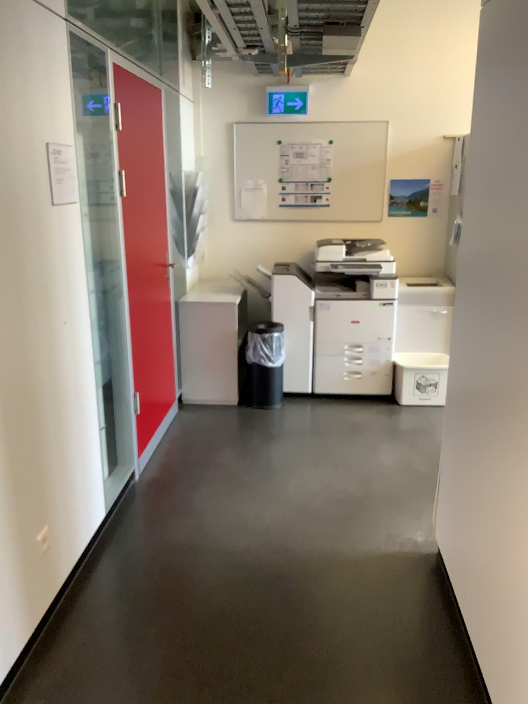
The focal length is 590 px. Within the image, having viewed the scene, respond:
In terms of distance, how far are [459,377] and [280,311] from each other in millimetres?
2376

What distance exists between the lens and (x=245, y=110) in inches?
181

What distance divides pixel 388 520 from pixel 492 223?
1575 mm

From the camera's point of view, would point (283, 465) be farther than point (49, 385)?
Yes

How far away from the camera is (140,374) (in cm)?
340

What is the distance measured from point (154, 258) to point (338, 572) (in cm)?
200

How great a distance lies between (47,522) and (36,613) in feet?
0.99

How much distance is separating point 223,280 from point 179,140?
116 centimetres

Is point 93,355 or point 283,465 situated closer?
point 93,355

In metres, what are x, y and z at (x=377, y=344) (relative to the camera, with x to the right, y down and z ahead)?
(0.83, 0.00, 4.34)

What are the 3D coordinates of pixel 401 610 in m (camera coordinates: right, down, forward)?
(0.53, 1.01, 2.25)

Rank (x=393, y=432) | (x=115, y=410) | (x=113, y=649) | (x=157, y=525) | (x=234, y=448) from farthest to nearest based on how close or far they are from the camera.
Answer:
(x=393, y=432), (x=234, y=448), (x=115, y=410), (x=157, y=525), (x=113, y=649)

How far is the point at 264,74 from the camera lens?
447 cm

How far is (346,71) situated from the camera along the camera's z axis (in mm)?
4387

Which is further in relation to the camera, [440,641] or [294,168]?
[294,168]

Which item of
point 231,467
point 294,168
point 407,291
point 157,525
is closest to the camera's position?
point 157,525

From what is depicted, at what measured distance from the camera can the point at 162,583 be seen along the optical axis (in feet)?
7.87

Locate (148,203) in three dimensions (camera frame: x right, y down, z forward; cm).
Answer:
(-65, -80, 335)

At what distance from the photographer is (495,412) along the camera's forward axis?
178 cm

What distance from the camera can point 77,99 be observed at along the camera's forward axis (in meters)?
2.51

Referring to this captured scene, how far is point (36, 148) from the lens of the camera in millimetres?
1954

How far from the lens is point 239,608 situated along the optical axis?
2.26 m

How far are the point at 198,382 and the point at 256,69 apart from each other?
7.55ft
